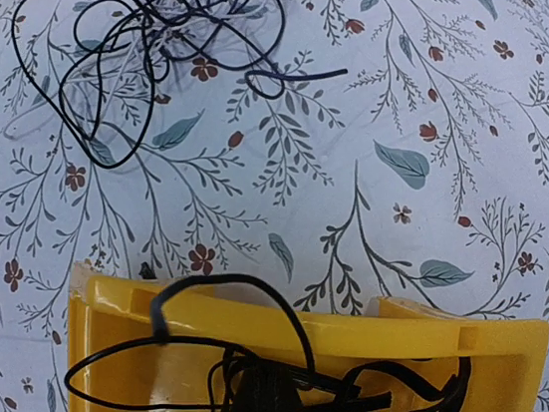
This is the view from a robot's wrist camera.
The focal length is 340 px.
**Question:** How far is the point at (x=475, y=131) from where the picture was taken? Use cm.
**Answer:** 17.2 cm

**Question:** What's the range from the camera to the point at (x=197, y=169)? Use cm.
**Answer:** 16.9 cm

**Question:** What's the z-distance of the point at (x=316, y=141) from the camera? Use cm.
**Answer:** 17.1 cm

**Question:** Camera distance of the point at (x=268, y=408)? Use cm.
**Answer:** 7.1 cm

